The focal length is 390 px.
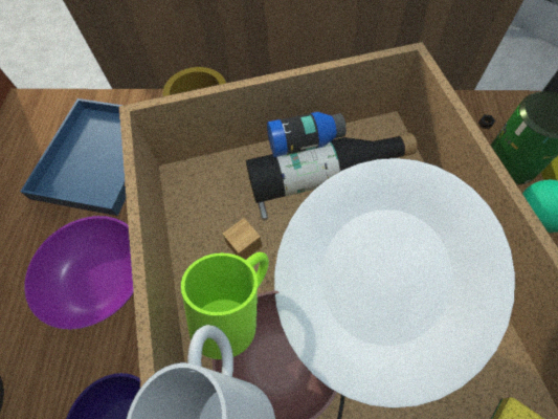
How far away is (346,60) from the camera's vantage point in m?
0.501

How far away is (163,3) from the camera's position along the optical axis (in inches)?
32.79

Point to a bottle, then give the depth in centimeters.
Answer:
(319, 164), 49.9 centimeters

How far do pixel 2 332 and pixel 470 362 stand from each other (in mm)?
513

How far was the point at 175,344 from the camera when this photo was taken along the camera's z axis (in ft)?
1.391

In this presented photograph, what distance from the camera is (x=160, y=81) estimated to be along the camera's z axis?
1032mm

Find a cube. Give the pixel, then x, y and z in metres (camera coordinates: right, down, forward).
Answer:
(243,239), at (-0.044, 0.036, 0.478)

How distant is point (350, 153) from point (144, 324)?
1.034 ft

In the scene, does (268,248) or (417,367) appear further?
(268,248)

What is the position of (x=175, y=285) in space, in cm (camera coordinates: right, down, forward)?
(-13.0, 9.5, 48.9)

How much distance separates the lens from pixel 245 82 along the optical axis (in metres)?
0.488

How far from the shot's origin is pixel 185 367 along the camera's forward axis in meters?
0.280

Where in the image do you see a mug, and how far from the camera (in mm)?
(223,293), 423 mm

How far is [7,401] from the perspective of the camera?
0.436 metres

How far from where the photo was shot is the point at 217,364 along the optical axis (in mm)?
407

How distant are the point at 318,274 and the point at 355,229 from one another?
0.211 ft

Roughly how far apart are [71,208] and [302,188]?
0.326m

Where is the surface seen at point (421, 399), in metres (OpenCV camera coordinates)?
(0.119, 0.158, 0.327)

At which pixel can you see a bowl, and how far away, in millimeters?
(81, 273), 499 millimeters

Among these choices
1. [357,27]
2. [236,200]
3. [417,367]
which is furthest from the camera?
[357,27]
